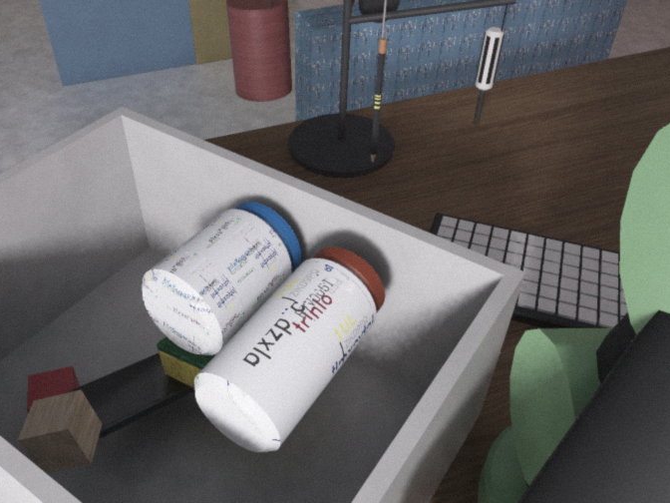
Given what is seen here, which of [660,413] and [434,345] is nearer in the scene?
[660,413]

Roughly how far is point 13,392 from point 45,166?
0.203 meters

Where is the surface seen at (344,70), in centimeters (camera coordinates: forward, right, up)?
(79.2, 1.1, 22.2)

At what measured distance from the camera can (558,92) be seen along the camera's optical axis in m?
1.005

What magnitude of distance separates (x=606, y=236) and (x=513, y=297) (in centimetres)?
35.5

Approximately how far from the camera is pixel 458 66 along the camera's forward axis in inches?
61.03

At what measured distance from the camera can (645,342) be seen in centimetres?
27.3

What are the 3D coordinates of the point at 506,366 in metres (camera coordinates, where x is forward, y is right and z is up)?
(0.607, 0.159, -0.107)

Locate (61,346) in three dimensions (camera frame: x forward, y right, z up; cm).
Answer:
(59.9, -26.0, -9.1)

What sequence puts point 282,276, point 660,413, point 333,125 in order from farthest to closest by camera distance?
point 333,125 → point 282,276 → point 660,413

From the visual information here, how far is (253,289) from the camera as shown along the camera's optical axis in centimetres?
48.5

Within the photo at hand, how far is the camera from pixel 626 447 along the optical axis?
261mm

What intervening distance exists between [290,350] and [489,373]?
0.181 m

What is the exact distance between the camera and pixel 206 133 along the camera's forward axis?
243.4 cm

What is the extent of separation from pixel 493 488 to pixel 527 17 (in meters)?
1.329

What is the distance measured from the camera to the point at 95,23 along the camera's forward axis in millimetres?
2569

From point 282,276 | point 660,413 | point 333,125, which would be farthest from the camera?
point 333,125

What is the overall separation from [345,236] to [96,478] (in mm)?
277

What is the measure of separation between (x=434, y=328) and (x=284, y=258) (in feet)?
0.434

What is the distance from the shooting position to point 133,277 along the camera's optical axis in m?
0.671

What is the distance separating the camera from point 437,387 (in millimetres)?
378

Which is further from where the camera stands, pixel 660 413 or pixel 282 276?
pixel 282 276
